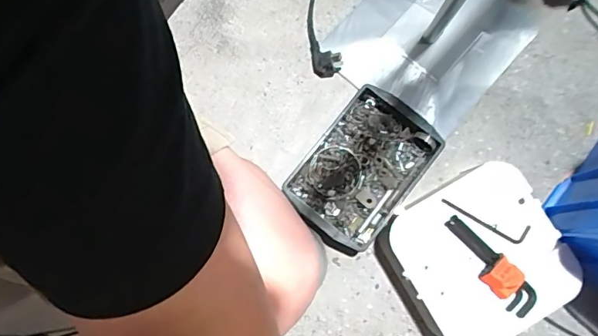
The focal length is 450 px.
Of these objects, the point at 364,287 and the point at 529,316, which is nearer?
the point at 529,316

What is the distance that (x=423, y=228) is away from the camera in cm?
71.5

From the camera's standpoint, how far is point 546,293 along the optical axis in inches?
26.95

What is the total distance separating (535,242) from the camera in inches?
27.52

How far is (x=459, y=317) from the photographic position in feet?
2.262

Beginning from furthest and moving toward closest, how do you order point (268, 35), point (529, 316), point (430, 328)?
point (268, 35), point (430, 328), point (529, 316)

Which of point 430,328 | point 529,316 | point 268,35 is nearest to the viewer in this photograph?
point 529,316

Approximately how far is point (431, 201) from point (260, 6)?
0.503 metres

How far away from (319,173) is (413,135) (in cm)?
18.1

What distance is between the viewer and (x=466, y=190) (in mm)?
708

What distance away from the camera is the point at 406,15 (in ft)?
2.852

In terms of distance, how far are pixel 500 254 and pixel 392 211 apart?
17.8 centimetres

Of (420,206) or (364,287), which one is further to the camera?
(364,287)

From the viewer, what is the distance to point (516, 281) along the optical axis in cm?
67.1

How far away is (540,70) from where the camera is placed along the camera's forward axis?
0.859 metres

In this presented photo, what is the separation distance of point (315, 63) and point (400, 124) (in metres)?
0.196

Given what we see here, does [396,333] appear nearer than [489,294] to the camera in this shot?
No

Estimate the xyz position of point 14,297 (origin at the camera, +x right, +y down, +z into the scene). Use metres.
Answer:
(-0.479, 0.217, 0.764)

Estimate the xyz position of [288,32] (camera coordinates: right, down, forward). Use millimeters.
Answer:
(-19, -263, 870)

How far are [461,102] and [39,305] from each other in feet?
2.702

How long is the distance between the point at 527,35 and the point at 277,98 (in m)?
0.496

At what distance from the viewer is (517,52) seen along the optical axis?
34.20 inches

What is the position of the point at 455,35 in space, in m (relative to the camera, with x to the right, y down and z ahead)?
(0.298, -0.252, 0.853)
